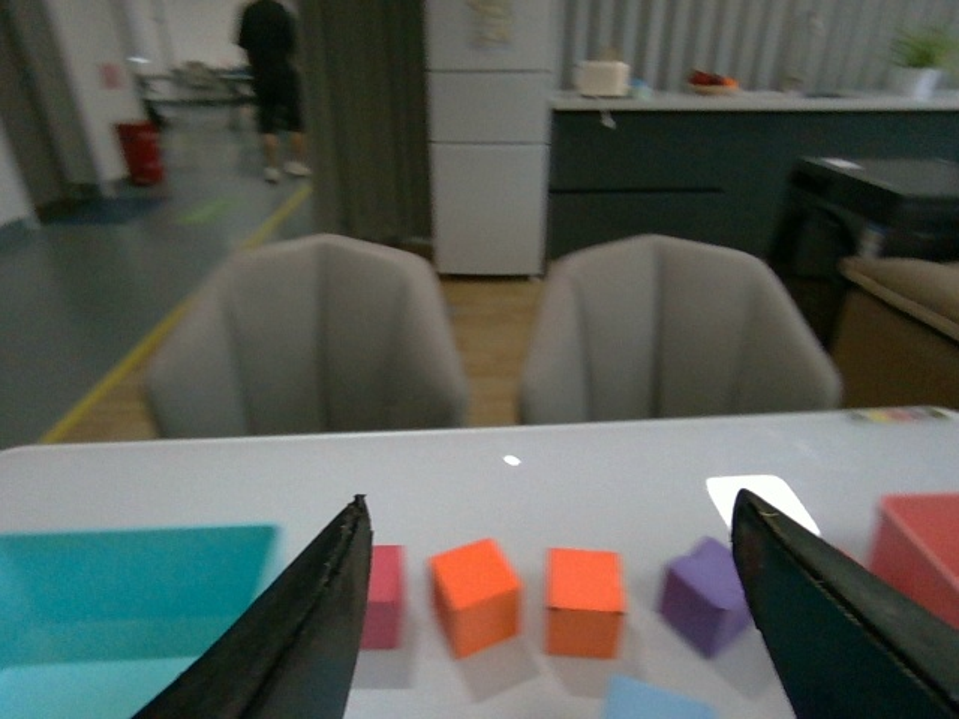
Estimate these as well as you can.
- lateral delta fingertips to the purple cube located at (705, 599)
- About 6.6 in to the right, I think.
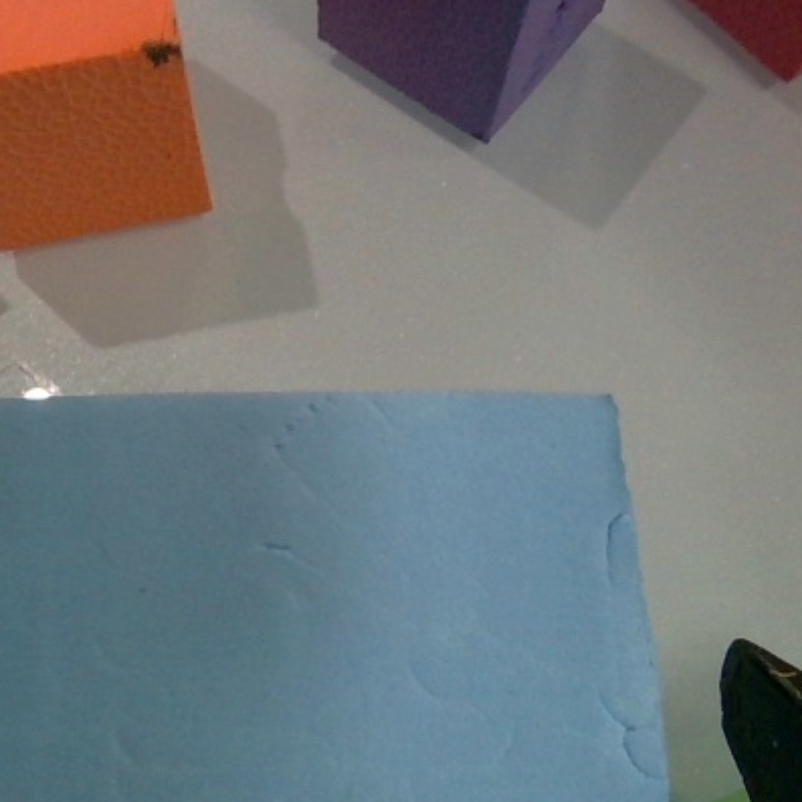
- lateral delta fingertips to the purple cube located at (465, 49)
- About 1.3 in to the right, I think.
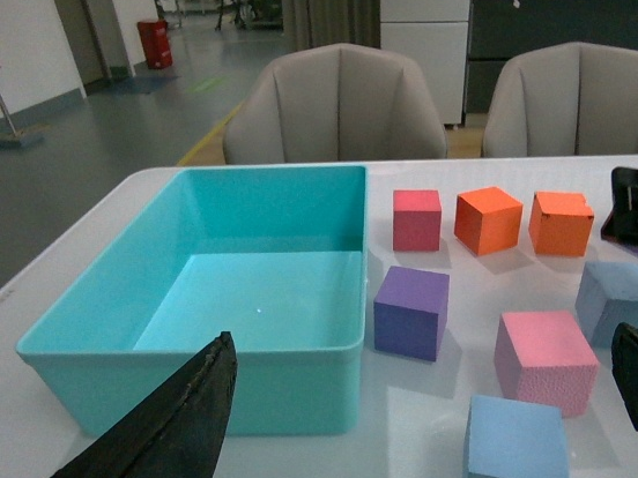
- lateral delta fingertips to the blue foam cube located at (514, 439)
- About 3.2 in to the right, I think.
